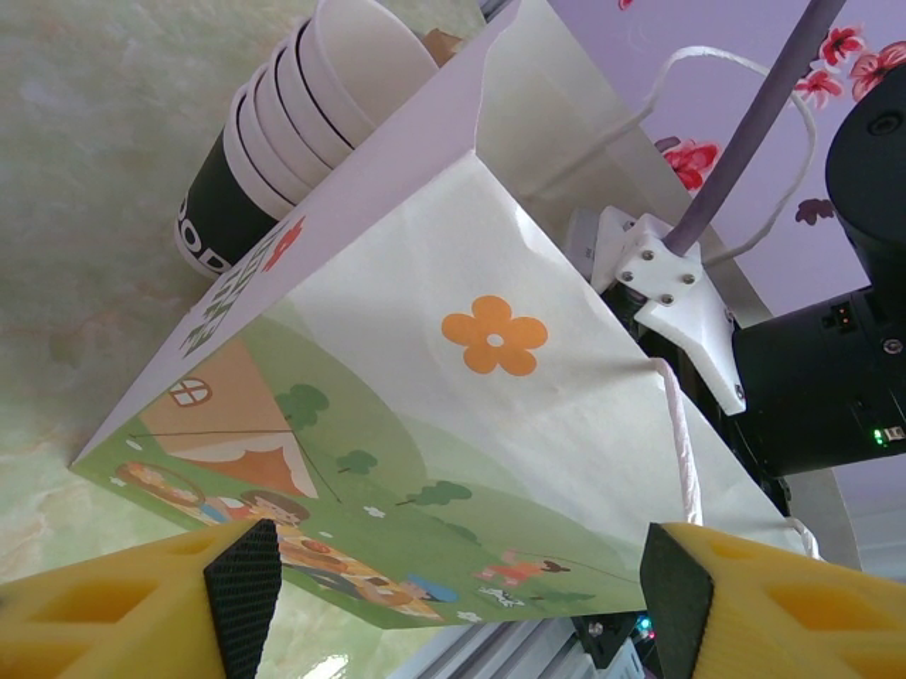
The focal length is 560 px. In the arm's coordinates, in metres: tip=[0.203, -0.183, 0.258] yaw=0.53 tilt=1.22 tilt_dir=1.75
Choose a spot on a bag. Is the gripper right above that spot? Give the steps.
Bag: pixel (467, 425)
Going straight down, the gripper lands at: (75, 614)
Gap right in the image ≈ 0.039 m
Gap up in the image ≈ 0.040 m
Image right, in the arm's axes = (cos(yaw), sin(yaw)) = (cos(0.53), sin(0.53)) = (0.863, 0.506)
Image up, in the arm's axes = (-sin(yaw), cos(yaw)) = (-0.506, 0.863)
Move = gap right · image right + gap up · image up = 0.039 · (0.863, 0.506) + 0.040 · (-0.506, 0.863) = (0.013, 0.054) m
Goal = tip + move = (0.203, -0.183) + (0.013, 0.054) = (0.216, -0.129) m
Distance to move = √(0.013² + 0.054²) = 0.056 m
Lined up (within 0.02 m)? 0.056 ≥ 0.02, so no
